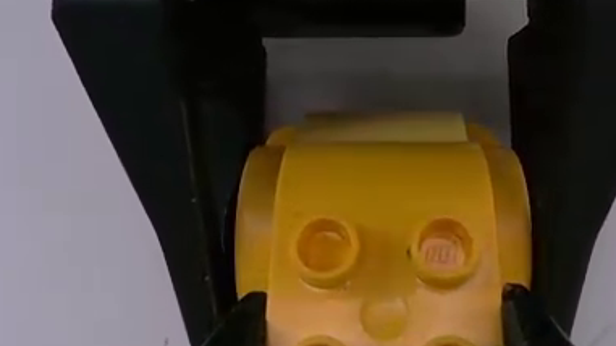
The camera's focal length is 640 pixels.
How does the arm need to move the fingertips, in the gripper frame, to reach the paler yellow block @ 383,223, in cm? About 0.0cm to the left, 1.6cm up and 0.4cm forward.
